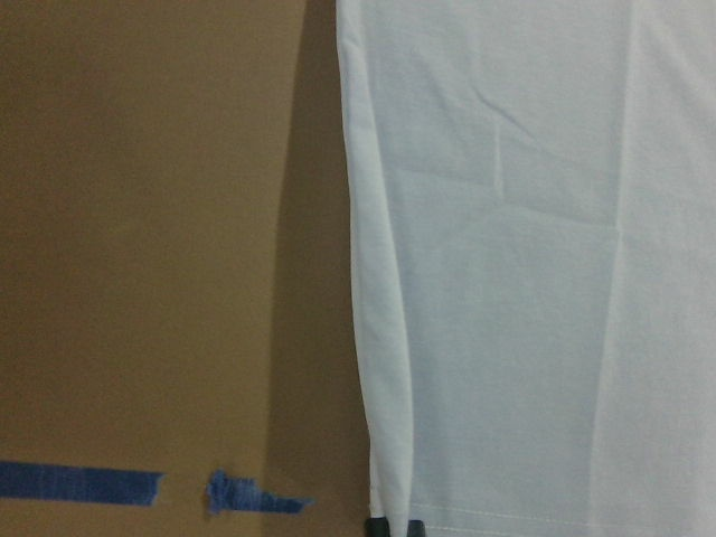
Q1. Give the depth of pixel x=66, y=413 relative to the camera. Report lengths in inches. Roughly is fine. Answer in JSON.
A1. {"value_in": 6}

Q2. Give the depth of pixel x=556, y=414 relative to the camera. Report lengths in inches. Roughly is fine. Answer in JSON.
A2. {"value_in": 8}

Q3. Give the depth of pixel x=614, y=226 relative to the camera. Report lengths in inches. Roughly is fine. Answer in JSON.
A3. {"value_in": 9}

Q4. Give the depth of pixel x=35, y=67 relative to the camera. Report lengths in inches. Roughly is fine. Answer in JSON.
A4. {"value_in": 6}

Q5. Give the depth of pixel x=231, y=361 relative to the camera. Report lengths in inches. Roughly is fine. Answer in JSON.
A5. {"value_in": 7}

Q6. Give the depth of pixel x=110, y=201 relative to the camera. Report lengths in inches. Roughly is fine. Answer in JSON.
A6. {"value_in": 6}

